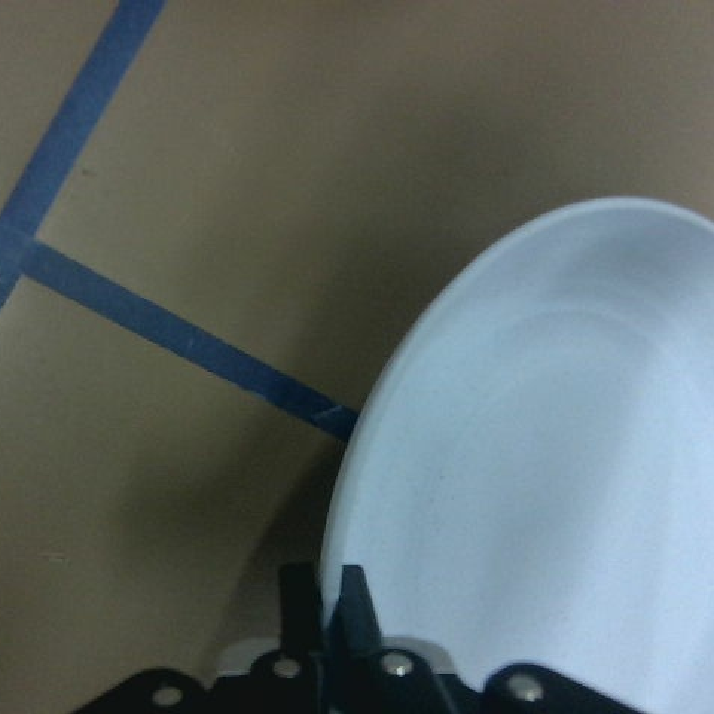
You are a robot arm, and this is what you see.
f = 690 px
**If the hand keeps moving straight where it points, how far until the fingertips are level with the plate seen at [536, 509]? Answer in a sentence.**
Counting only the direction the gripper points, the plate is ahead of the jaw tips by 6.1 cm.

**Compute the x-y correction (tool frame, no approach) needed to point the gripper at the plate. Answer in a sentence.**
For a straight-on approach to the plate, shift the end effector 7.4 cm to the right and 0.3 cm up.

